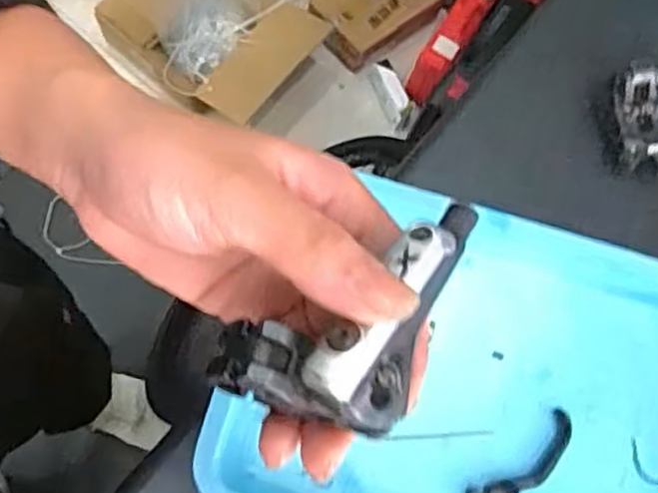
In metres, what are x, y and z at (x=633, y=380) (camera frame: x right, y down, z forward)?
(0.199, 0.086, 0.496)

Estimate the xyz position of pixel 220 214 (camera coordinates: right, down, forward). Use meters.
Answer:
(-0.032, -0.010, 0.204)

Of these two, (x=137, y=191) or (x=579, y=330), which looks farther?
(x=579, y=330)

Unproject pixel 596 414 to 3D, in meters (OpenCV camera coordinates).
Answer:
(0.173, 0.108, 0.491)

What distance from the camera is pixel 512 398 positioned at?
0.49 m

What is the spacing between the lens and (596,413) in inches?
19.35

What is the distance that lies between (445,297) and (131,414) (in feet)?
2.77

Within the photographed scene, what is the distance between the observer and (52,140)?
24.0cm

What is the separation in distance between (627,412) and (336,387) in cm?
36.2

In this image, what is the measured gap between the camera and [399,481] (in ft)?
1.52

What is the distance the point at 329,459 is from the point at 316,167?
9.1 centimetres

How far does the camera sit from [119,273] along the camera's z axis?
1.29 meters

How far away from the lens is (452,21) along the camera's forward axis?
4.729ft

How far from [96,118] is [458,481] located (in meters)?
0.34

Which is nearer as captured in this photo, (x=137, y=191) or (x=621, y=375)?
(x=137, y=191)

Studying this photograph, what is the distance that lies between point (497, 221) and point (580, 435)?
0.15 meters

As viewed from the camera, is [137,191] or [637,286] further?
[637,286]

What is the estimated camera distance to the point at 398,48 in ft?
5.00

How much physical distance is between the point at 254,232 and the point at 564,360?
35.3 cm

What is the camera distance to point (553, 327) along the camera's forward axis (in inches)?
19.54

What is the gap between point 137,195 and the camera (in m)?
0.21
